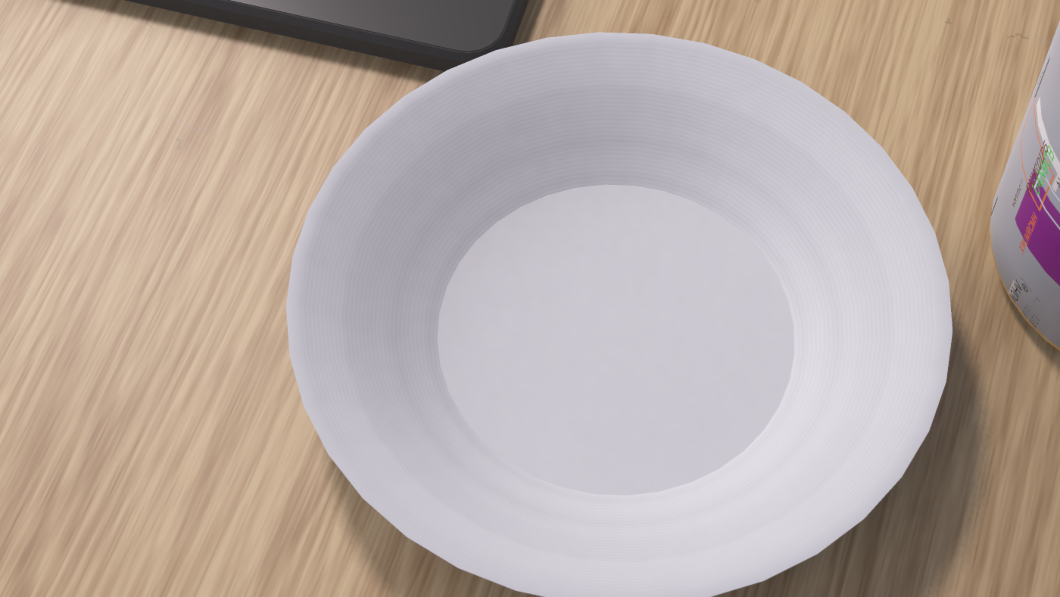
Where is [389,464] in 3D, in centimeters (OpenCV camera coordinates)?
(-2.9, 3.4, 38.2)

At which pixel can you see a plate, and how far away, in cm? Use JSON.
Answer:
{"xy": [618, 318], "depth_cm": 41.4}

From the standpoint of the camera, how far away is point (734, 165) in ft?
1.402

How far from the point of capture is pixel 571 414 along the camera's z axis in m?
0.402

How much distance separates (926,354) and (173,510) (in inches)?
6.32

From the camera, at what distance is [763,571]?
365 millimetres

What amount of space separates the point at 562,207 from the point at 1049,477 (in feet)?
0.399

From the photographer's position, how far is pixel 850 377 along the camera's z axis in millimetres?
398

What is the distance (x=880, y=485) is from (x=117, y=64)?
210 millimetres

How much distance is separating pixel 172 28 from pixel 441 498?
15.1 centimetres

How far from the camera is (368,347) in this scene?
1.314ft

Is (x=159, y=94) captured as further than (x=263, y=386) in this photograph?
Yes

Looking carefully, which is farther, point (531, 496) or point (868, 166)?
point (868, 166)

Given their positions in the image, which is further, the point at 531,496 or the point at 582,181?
the point at 582,181

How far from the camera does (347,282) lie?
40.5 cm

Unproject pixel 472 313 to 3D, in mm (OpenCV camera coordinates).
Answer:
(-13, 3, 415)

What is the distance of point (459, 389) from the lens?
40.5 centimetres

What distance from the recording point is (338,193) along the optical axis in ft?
1.351
